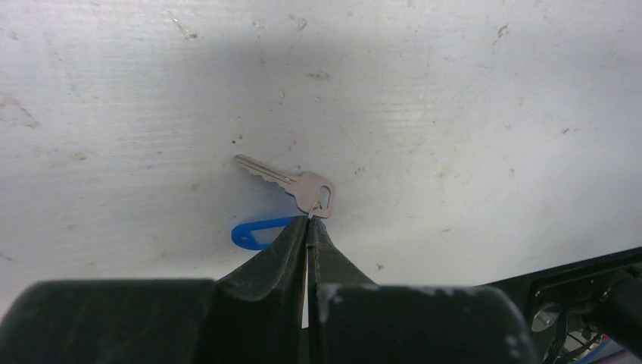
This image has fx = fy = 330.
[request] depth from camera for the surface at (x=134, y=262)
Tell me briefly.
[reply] It's roughly 16.1 cm from the lens.
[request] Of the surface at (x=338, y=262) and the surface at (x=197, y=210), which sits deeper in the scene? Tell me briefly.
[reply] That's the surface at (x=197, y=210).
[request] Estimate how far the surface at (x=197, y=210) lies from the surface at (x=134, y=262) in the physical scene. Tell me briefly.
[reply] They're about 4.1 cm apart.
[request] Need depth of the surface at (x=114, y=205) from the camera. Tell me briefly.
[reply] Depth: 14.8 cm.
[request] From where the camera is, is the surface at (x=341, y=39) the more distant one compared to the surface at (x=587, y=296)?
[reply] No
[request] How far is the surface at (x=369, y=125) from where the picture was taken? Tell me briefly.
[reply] Somewhere near 17.0 cm.
